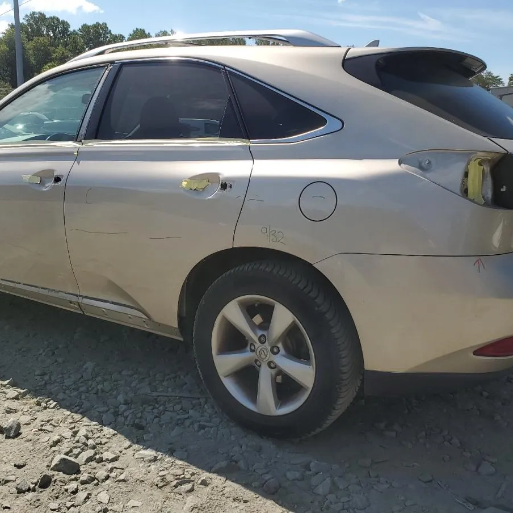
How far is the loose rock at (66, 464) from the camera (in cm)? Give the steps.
Edge pixels: (51, 461), (80, 468)
Real size: about 12.5 cm
Size in the image = sqrt((80 - 51)^2 + (468 - 461)^2) = 30 px
Focal length: about 560 px
Distance = focal length * real size / size in the image = 560 * 12.5 / 30 = 233.3 cm
